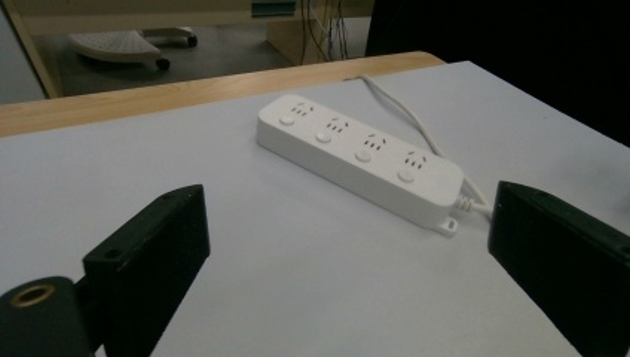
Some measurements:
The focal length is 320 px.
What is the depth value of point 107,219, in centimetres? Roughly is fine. Roughly 24 cm
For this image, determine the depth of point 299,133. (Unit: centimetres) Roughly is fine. Roughly 31 cm
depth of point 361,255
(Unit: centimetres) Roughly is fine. Roughly 25 cm
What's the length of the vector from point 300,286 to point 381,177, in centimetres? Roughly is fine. Roughly 11 cm
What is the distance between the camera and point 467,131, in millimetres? Roughly 412 mm
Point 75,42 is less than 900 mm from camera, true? Nope
